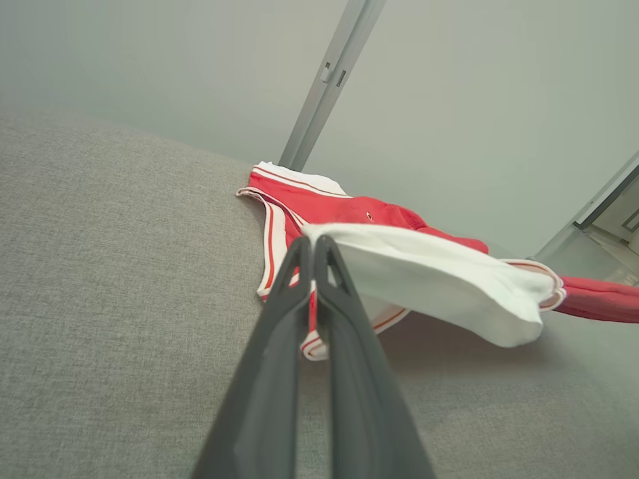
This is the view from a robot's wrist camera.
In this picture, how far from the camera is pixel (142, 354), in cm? The distance from the camera to pixel (142, 354) is 18.0 centimetres.
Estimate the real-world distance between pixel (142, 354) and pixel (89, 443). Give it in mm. The 3D distance between pixel (142, 354) and pixel (89, 443) comes to 48 millimetres.
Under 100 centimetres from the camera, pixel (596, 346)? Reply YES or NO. YES
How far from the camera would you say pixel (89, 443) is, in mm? Seen from the camera, pixel (89, 443) lies at a depth of 142 millimetres.
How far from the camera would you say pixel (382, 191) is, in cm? From the lens, pixel (382, 191) is about 90.4 centimetres away.
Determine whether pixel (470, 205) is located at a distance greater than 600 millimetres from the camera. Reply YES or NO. YES
